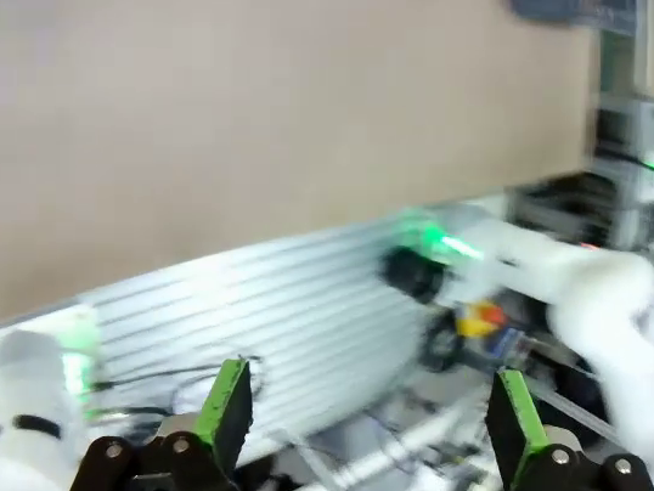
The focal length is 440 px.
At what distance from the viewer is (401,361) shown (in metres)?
0.93

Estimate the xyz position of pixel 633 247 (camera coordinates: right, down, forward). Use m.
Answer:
(1.340, -0.008, 1.605)

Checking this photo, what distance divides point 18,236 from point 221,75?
25.3 centimetres

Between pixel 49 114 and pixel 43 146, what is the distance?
2.9 cm

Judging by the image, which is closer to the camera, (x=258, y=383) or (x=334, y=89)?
(x=334, y=89)

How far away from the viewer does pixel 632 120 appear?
1.30 m

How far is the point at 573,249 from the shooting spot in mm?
679

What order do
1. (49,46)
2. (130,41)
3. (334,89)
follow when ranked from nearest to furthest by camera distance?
(49,46)
(130,41)
(334,89)

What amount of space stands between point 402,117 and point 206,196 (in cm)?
26.6

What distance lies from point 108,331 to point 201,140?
0.32 metres

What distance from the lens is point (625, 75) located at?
4.155 feet

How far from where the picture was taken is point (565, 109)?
725 mm

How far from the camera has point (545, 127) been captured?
705mm

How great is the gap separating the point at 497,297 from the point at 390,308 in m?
0.24

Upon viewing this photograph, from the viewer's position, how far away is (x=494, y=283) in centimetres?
78.6

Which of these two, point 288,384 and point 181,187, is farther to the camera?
point 288,384

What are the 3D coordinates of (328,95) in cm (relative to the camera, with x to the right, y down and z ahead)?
(0.1, -17.0, 47.9)

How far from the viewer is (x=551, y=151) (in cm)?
74.0

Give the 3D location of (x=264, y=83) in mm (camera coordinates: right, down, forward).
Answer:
(-66, -169, 437)

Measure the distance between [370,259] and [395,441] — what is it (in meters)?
0.41

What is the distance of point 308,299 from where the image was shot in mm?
744

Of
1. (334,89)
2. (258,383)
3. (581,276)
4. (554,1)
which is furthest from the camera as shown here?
(258,383)

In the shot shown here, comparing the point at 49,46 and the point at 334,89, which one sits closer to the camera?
the point at 49,46
